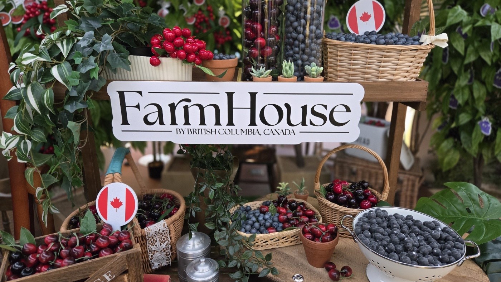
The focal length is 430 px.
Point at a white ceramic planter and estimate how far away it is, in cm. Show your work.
Location: (151, 71)
Endpoints: (103, 72), (192, 69)
Apparent span = √((192 - 103)² + (72 - 69)²) = 89 px
Actual span ≈ 25.0 cm
Distance = focal length · actual span / apparent span = 430 · 25.0 / 89 = 120.8 cm
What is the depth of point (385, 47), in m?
1.179
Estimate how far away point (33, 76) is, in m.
1.131
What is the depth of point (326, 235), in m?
1.271
